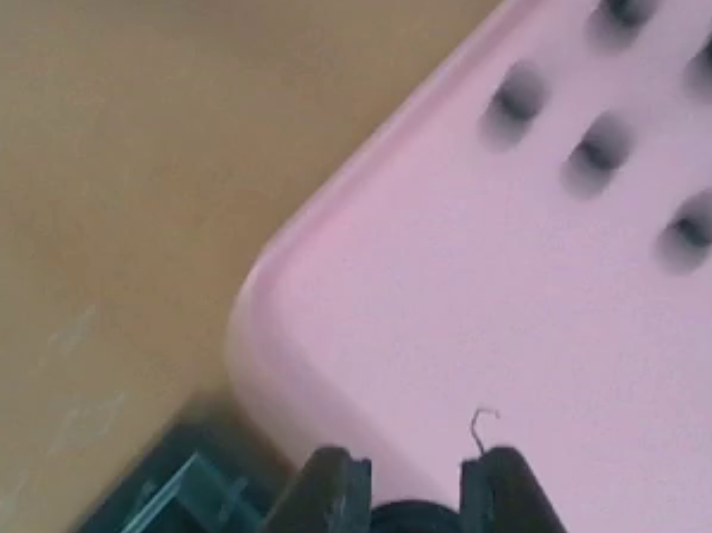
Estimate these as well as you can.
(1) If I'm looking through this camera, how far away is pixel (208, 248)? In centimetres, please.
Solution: 31.8 centimetres or so.
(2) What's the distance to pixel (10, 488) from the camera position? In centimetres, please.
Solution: It's 31.0 centimetres away.
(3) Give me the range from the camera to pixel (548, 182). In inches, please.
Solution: The camera is 11.7 inches from pixel (548, 182).
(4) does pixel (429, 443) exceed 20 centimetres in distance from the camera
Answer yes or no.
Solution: Yes.
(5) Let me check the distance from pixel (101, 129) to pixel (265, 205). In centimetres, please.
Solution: About 7.1 centimetres, straight-line.
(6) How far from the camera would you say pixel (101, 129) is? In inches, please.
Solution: Estimated at 13.3 inches.
